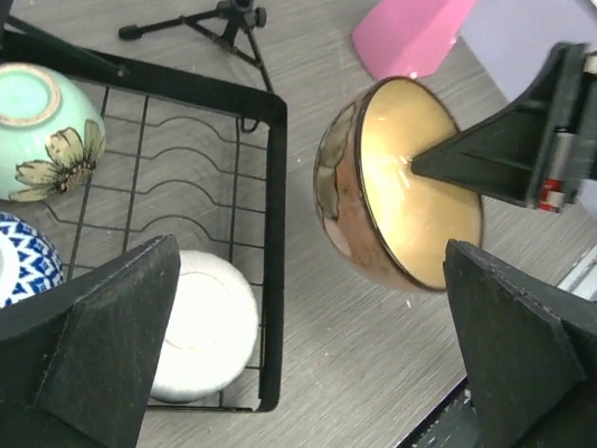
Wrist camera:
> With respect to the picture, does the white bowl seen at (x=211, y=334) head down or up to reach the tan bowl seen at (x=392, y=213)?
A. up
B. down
A.
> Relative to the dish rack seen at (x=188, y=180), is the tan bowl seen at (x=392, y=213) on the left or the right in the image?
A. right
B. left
A.
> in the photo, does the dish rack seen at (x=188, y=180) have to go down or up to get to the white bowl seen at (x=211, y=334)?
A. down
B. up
A.
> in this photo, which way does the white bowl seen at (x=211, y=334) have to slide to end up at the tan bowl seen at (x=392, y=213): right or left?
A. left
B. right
B.
